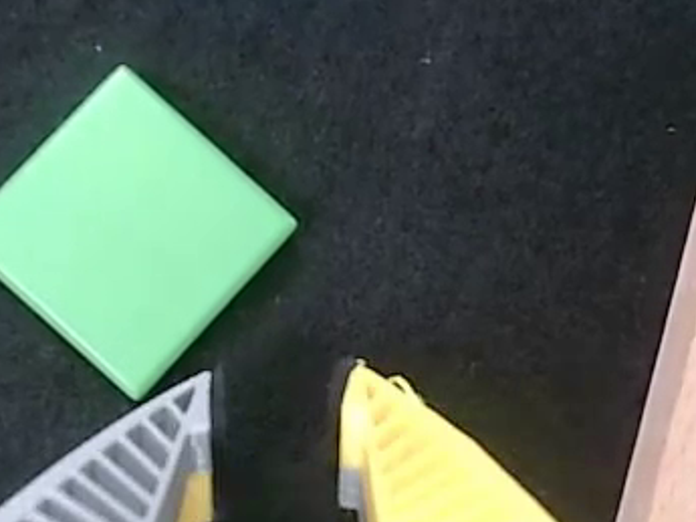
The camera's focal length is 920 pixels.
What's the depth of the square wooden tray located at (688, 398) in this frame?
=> Roughly 5.8 inches.
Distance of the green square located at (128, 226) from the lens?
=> Roughly 5.1 inches from the viewpoint.
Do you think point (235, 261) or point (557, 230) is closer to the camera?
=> It's point (235, 261).
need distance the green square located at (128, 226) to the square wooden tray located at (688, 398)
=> roughly 3.5 inches
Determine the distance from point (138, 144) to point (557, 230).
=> Just about 2.7 inches.
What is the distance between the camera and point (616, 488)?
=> About 5.9 inches.
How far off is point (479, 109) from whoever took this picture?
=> Somewhere near 5.9 inches.
